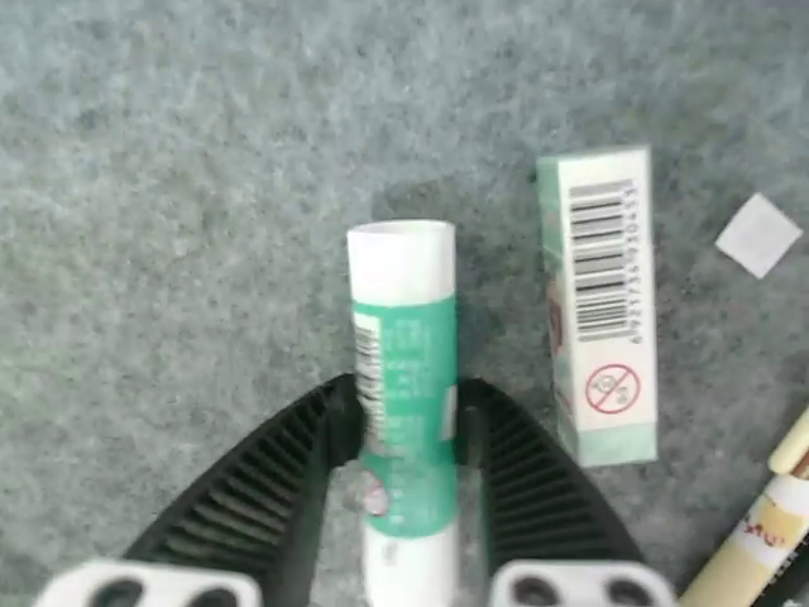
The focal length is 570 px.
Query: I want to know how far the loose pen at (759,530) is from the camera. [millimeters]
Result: Approximately 124 mm
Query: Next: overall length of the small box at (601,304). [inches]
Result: Approximately 2.3 in
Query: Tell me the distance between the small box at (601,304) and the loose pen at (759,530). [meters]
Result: Approximately 0.068 m
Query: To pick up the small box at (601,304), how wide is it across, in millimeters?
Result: Approximately 19 mm
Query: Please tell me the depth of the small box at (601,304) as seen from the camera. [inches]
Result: Approximately 4.0 in
